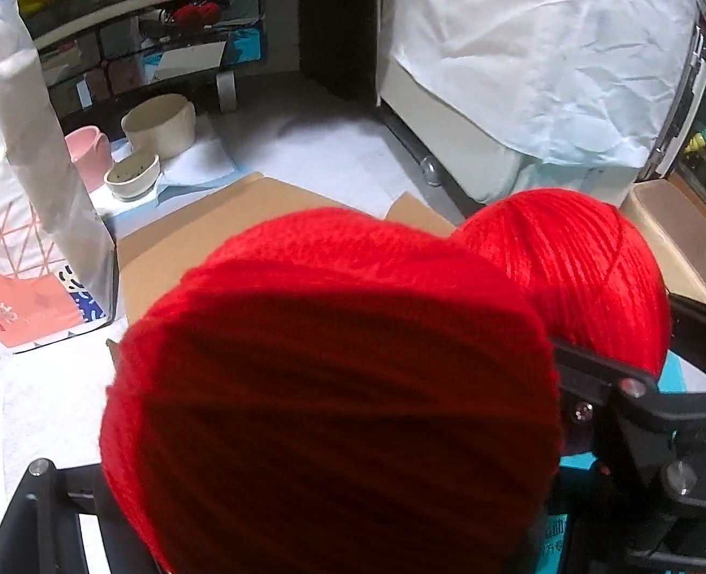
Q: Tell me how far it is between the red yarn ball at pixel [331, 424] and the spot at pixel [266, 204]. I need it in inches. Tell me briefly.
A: 13.2 inches
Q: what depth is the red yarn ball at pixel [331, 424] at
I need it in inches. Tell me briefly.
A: Looks like 1.8 inches.
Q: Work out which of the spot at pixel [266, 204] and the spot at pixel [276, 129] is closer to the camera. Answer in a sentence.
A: That's the spot at pixel [266, 204].
